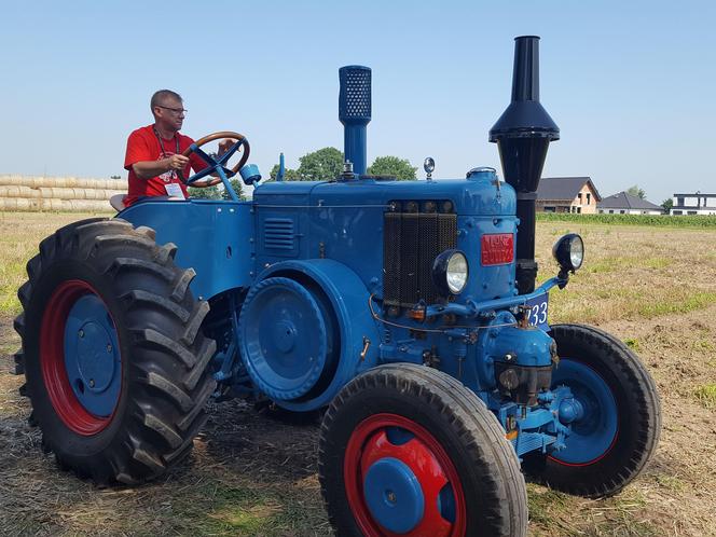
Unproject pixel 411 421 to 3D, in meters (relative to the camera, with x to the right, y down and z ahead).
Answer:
(0.22, 0.64, 2.74)

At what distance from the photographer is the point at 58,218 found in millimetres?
28641

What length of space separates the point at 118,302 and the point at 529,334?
2100mm

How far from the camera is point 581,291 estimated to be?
10.2m

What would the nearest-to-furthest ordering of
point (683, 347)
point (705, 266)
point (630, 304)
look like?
point (683, 347)
point (630, 304)
point (705, 266)

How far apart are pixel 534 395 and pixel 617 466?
944 mm

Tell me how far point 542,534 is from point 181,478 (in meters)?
1.99

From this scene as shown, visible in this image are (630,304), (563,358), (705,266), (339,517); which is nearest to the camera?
(339,517)

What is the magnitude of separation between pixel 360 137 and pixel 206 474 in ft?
7.51

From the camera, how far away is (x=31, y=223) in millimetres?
23797

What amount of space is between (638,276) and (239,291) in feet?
33.2

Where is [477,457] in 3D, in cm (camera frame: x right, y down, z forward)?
(46, 73, 253)

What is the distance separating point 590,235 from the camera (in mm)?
26859

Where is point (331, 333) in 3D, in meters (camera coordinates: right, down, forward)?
(-0.14, 0.35, 3.49)

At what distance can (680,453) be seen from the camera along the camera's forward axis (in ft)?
14.1

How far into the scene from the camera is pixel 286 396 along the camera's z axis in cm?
361

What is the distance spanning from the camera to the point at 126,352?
3354mm

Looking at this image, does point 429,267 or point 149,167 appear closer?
point 429,267

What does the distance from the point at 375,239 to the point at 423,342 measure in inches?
24.5

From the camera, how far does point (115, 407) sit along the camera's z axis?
3.56 meters

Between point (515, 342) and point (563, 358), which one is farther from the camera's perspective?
point (563, 358)

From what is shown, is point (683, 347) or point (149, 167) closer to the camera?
point (149, 167)

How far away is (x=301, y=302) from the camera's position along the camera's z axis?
11.7 feet
